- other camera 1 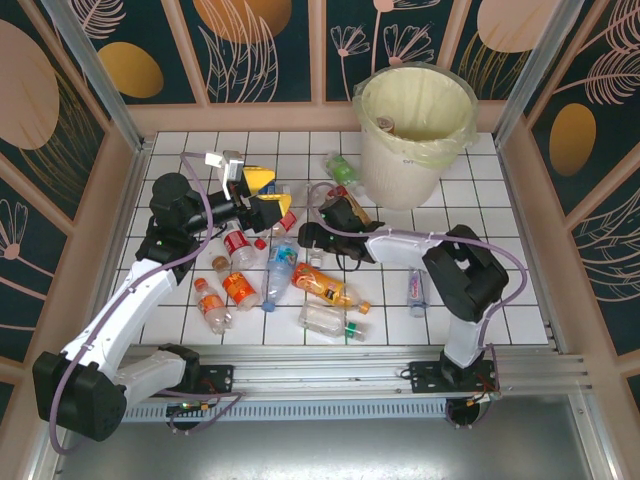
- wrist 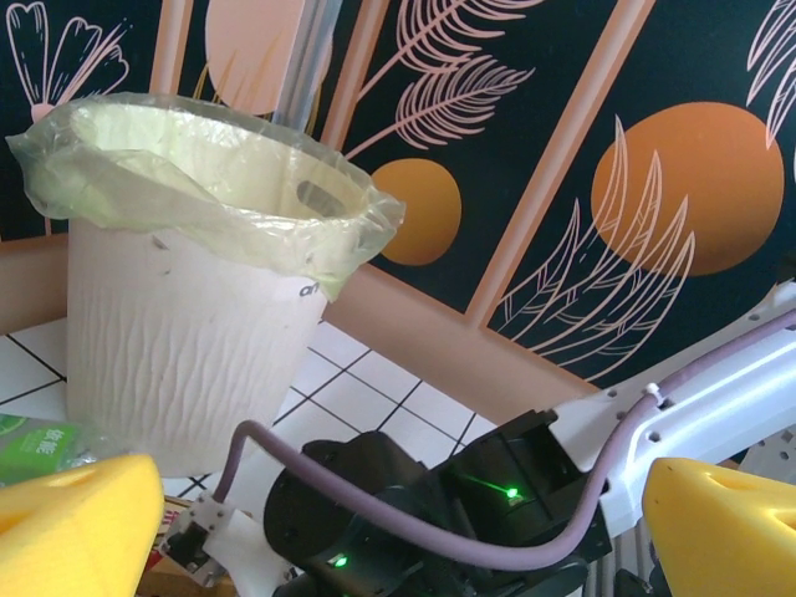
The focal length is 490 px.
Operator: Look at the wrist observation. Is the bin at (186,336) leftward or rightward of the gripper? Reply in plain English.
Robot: The bin at (186,336) is positioned to the gripper's left.
